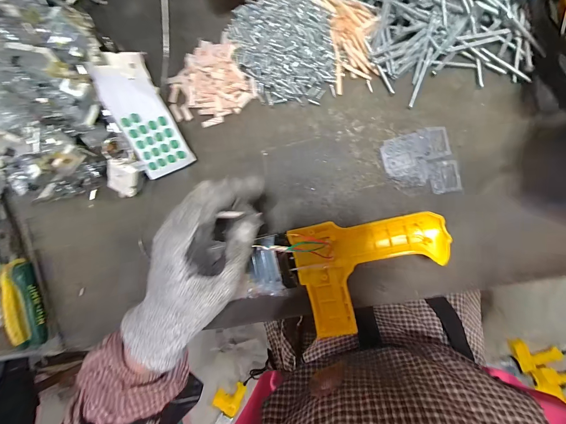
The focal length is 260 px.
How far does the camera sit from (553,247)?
0.277 metres

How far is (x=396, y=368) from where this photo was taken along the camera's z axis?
0.295 m

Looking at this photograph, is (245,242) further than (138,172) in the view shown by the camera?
No

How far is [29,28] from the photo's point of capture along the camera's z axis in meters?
0.245

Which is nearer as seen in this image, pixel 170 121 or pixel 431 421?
pixel 431 421

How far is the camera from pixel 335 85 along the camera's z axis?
287 millimetres

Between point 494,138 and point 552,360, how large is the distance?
3.816ft

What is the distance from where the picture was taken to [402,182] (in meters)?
0.285

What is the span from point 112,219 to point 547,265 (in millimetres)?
520

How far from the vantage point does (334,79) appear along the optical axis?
0.286 m

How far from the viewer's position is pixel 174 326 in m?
0.198

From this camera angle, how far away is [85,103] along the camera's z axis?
0.899ft

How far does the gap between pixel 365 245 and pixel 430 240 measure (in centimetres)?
6.0

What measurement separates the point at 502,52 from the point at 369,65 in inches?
5.07

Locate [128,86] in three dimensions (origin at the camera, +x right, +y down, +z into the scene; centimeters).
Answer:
(-15.7, -12.7, 26.6)

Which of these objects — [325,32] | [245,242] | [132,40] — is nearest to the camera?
[245,242]

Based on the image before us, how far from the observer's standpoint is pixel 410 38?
0.270 m

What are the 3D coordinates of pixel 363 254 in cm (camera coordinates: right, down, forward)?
(8.3, 4.4, 26.9)

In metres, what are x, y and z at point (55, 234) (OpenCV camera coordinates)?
(-0.300, 0.029, 0.346)

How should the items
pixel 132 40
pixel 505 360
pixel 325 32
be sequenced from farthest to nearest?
pixel 505 360, pixel 132 40, pixel 325 32

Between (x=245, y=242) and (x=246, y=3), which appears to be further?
(x=246, y=3)

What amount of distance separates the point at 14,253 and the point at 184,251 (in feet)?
1.084

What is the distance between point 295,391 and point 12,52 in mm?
460
